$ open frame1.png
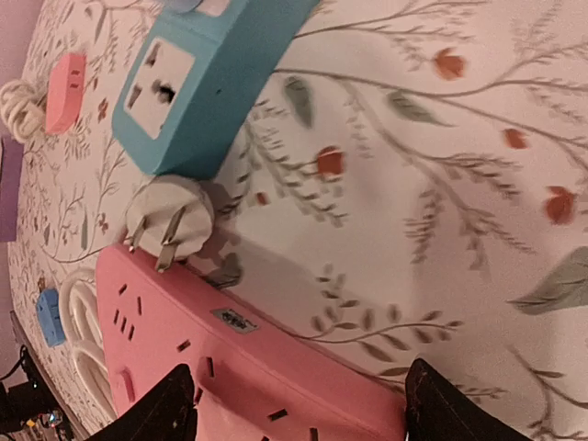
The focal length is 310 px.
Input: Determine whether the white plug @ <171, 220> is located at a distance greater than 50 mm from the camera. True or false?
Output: true
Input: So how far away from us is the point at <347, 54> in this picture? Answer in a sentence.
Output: I'd estimate 99 mm.
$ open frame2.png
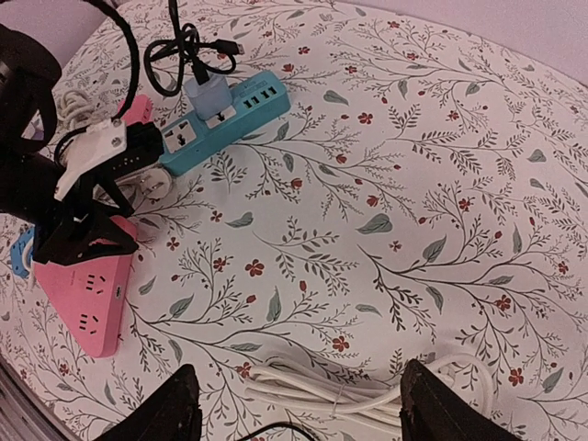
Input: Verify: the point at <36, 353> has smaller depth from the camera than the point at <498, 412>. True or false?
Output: false
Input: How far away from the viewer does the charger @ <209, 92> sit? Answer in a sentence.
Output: The charger @ <209, 92> sits about 288 mm away.
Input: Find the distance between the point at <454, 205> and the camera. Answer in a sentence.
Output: It's 287 mm away.
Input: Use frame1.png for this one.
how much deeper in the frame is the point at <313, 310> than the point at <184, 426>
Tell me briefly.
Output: Around 31 mm, I think.
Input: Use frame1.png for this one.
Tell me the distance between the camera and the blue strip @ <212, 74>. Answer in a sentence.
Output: It's about 98 mm away.
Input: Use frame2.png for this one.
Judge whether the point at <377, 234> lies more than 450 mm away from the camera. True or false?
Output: false
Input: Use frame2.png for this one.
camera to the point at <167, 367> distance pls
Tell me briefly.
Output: Close to 265 mm.
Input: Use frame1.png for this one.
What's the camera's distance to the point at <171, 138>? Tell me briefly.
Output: Depth: 104 mm.
